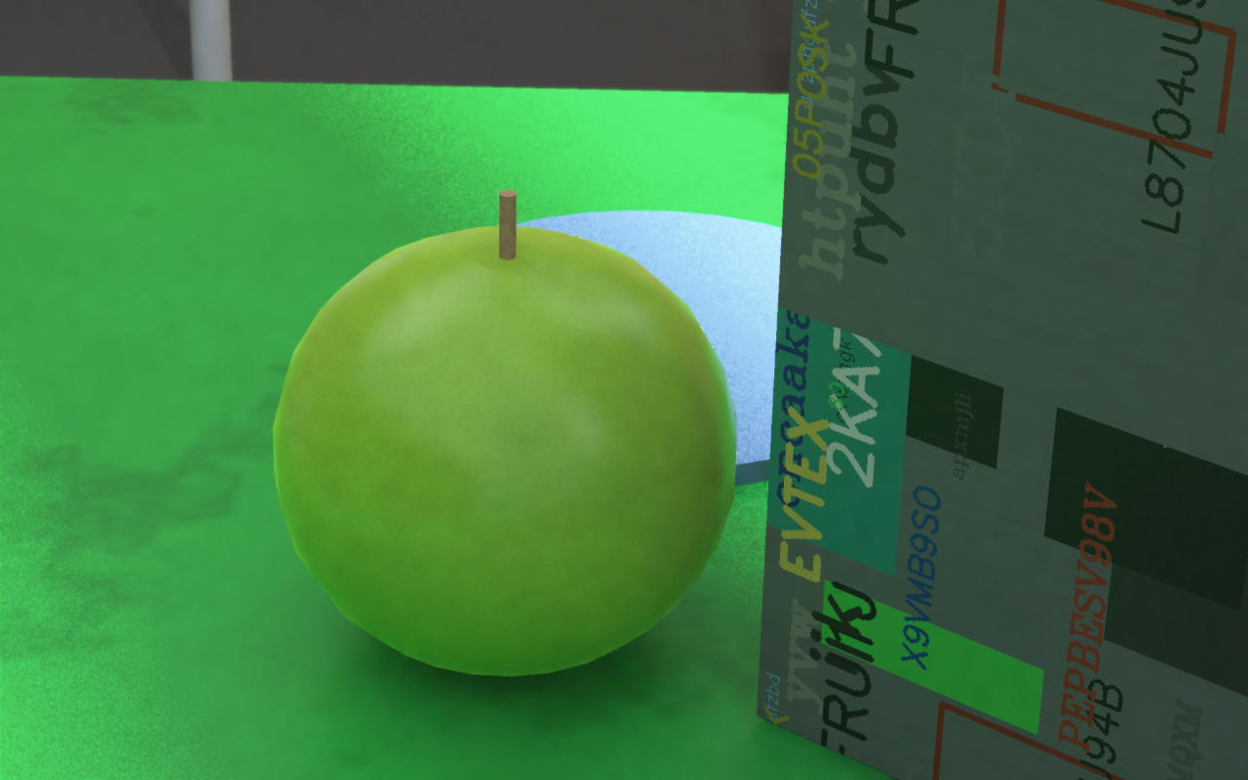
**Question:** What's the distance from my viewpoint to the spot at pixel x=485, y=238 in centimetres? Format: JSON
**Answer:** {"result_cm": 45.9}

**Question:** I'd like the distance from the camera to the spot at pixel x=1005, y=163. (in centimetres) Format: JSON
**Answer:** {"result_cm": 39.6}

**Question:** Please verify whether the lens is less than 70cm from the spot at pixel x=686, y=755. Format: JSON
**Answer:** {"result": true}

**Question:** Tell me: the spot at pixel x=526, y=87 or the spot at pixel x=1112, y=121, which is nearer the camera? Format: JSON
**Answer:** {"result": "spot at pixel x=1112, y=121"}

